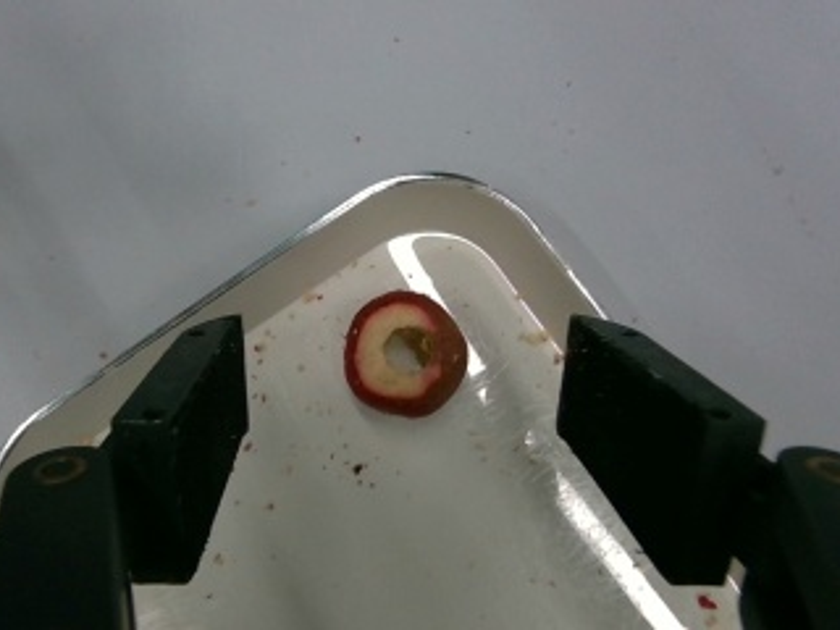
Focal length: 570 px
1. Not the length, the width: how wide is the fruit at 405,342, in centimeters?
2.7 centimeters
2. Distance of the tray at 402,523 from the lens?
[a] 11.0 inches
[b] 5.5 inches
b
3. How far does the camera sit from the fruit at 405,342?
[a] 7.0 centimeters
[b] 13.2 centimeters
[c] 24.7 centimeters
b
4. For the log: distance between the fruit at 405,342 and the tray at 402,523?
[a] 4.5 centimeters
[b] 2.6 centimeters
a
